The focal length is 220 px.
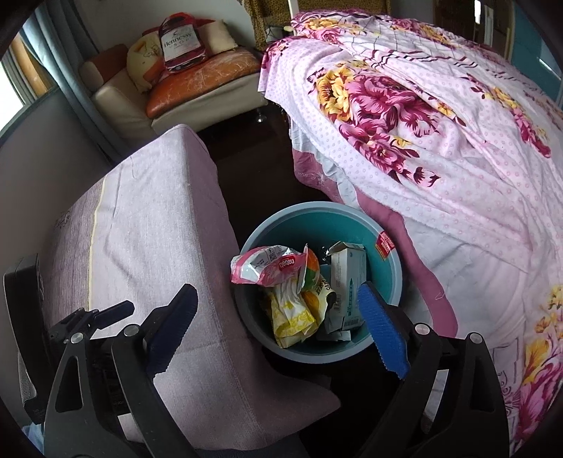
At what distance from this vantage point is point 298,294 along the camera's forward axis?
0.964 ft

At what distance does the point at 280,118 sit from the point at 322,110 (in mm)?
1003

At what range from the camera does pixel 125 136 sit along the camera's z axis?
875mm

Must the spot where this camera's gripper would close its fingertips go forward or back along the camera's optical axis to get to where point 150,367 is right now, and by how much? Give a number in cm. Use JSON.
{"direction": "back", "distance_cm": 7.3}

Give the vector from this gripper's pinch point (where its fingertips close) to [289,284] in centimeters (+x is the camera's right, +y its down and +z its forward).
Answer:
(1.5, 4.4, 16.9)

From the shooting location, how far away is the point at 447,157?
179mm

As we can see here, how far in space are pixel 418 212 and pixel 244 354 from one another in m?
0.262

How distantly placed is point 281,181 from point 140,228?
76.5cm

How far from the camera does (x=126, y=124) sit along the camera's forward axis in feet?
2.702

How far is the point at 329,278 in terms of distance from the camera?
0.335 meters

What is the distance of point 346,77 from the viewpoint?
300mm

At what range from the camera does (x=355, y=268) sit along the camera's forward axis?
32.3 centimetres

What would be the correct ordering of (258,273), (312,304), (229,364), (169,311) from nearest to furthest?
(169,311), (229,364), (258,273), (312,304)

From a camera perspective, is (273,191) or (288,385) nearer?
(288,385)

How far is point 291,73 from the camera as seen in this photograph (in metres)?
0.411

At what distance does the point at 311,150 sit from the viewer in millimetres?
568

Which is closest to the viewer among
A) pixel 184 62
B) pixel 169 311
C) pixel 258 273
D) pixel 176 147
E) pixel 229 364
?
pixel 169 311

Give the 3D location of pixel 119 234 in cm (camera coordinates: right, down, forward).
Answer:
(-28.8, 1.3, 31.6)

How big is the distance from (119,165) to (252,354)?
538mm

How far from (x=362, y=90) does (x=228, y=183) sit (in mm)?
879

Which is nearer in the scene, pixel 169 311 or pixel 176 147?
pixel 169 311

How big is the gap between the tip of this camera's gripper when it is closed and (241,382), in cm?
14.7

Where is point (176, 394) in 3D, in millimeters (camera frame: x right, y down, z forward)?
(-120, 198, 180)

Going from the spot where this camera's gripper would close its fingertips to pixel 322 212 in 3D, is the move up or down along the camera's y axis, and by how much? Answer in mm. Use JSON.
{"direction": "up", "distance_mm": 60}

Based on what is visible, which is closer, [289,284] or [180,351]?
[180,351]

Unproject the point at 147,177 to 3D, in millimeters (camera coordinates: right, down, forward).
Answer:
(-267, -103, 378)

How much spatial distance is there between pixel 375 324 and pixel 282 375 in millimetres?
295
